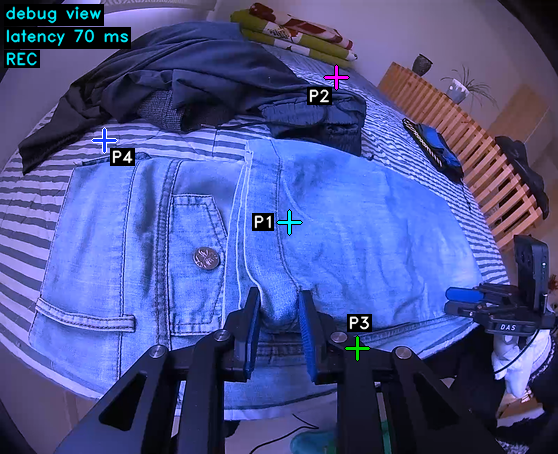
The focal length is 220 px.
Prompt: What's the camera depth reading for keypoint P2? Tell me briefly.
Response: Along the camera's viewing axis, keypoint P2 is 836mm out.

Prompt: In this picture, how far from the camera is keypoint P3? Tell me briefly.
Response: Keypoint P3 appears at a camera distance of 66mm.

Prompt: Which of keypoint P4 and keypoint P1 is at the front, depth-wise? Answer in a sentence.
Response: In this photo, of keypoint P4 and keypoint P1, the one closer to the camera is keypoint P1.

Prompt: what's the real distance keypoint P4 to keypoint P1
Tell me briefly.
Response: Going straight from keypoint P4 to keypoint P1 covers 281mm.

